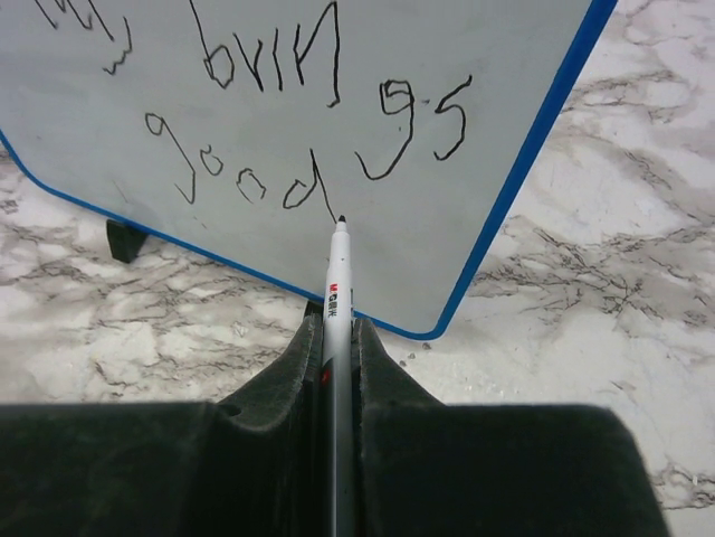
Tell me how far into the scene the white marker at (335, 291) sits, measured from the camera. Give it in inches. 6.1
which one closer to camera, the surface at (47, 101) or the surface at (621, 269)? surface at (47, 101)
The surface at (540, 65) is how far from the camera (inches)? 5.1
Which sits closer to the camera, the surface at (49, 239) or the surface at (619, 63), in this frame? surface at (49, 239)
